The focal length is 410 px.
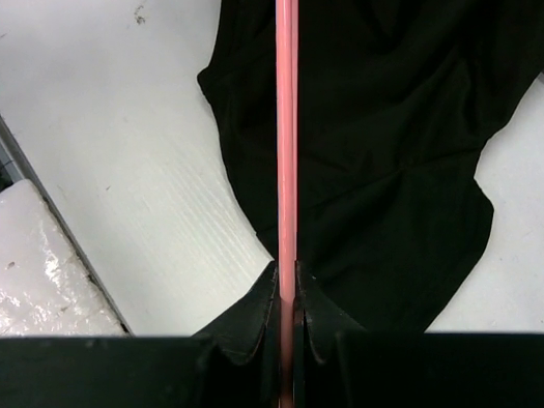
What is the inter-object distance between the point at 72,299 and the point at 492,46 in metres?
0.366

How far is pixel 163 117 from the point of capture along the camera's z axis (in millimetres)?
328

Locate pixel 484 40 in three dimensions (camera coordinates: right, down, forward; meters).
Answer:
(0.161, -0.123, 0.303)

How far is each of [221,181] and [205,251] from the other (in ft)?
0.177

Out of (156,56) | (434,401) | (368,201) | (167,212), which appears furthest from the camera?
(156,56)

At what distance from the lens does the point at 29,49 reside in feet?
1.142

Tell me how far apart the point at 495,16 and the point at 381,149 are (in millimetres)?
131

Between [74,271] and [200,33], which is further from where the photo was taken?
[200,33]

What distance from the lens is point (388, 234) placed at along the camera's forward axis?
11.50 inches

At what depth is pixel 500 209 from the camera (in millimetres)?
295

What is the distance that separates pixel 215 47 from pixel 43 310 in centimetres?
24.0

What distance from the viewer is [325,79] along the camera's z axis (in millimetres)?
319

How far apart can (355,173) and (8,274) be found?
27.2 cm

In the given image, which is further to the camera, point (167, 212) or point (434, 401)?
point (167, 212)

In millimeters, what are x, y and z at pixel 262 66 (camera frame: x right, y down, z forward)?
(-7, -107, 320)

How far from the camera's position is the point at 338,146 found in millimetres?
306

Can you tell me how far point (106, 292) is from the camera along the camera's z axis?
310 millimetres

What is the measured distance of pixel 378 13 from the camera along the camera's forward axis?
0.324 meters

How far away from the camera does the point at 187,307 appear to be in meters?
0.299

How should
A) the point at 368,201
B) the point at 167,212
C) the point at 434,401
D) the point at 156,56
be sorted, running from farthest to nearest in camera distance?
the point at 156,56
the point at 167,212
the point at 368,201
the point at 434,401

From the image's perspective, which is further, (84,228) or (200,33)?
(200,33)

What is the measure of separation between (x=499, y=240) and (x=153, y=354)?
12.32 inches

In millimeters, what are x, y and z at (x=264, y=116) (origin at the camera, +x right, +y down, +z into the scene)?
(-5, -67, 316)
